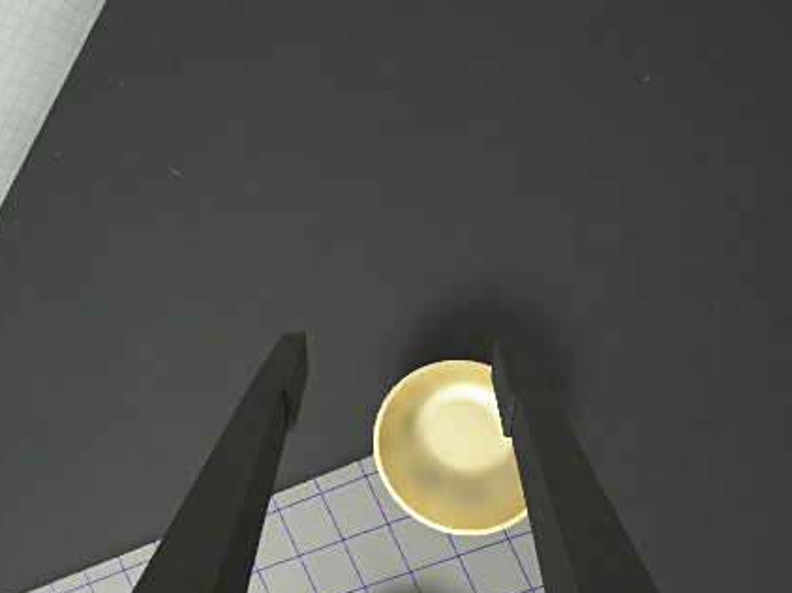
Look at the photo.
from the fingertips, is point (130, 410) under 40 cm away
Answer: yes
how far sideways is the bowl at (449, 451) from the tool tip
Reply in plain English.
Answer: Best guess: 3 cm right.
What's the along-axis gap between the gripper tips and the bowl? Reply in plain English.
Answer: 12 cm in the pointing direction.
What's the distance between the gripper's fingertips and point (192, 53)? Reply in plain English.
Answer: Distance is 31 cm.
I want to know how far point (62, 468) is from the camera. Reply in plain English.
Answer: I'd say 42 cm.
